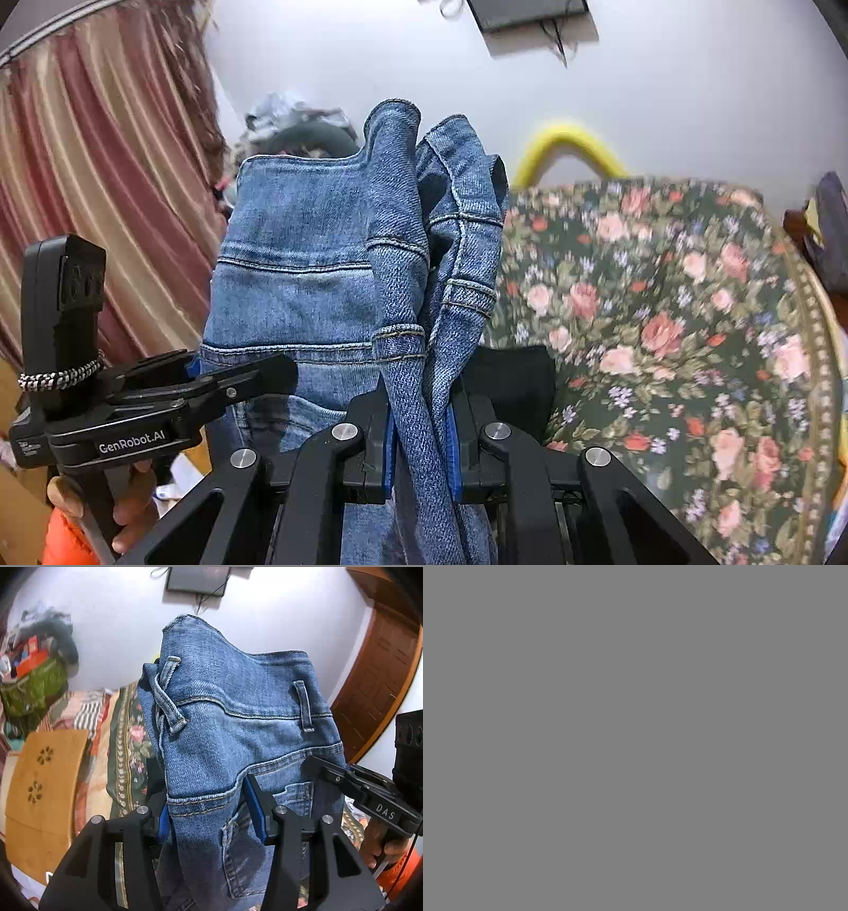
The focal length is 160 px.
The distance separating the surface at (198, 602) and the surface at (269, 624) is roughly 0.62 meters.
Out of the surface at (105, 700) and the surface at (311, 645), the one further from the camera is the surface at (311, 645).
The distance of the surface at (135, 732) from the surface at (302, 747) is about 0.40 meters.
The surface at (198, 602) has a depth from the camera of 0.86 meters.
